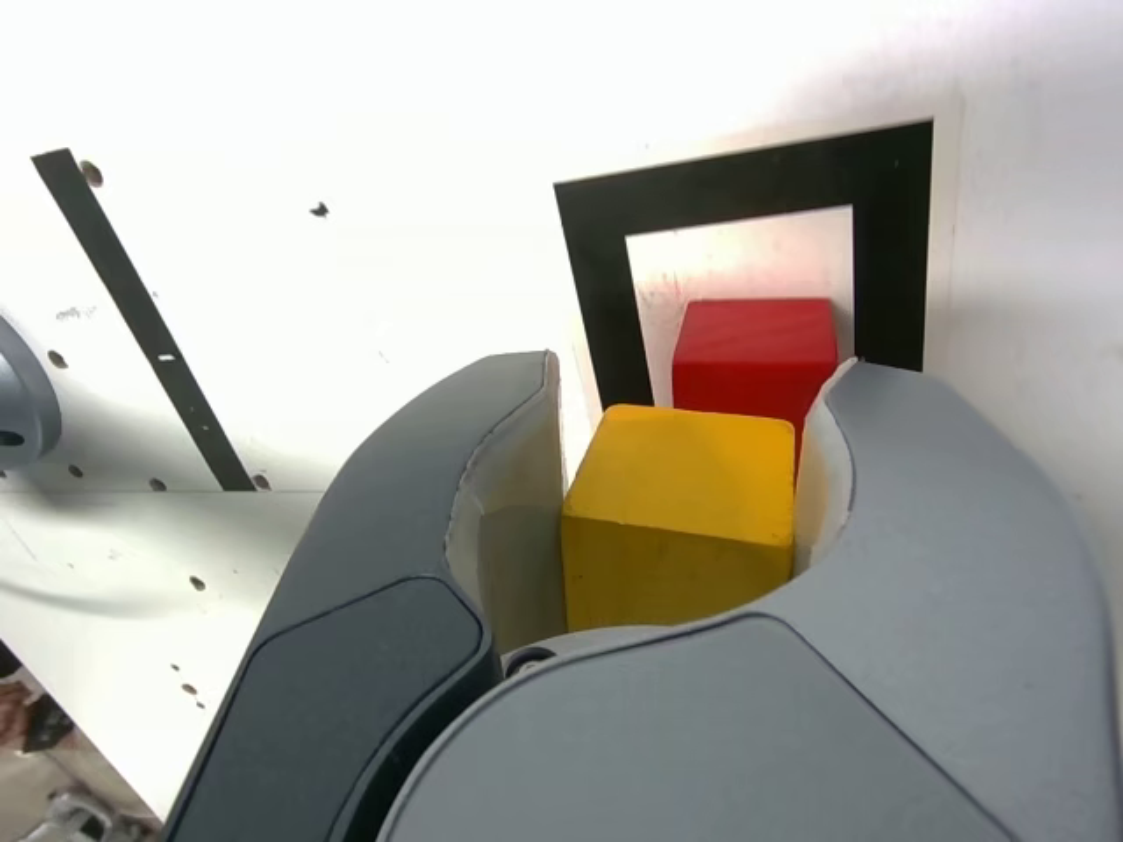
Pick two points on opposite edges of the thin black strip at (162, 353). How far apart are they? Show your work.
Real span: about 14.9 cm
Edges: (49, 152), (239, 490)
Apparent span = sqrt((239 - 49)^2 + (490 - 152)^2) = 388 px
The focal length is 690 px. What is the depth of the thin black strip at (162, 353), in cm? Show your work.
Distance from the camera = focal length * real span / apparent span = 690 * 14.9 / 388 = 26.5 cm
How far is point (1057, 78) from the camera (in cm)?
15.3
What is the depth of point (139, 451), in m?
0.317
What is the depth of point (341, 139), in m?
0.207
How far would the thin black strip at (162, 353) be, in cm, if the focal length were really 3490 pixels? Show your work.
Distance from the camera = focal length * real span / apparent span = 3490 * 14.9 / 388 = 134.0 cm
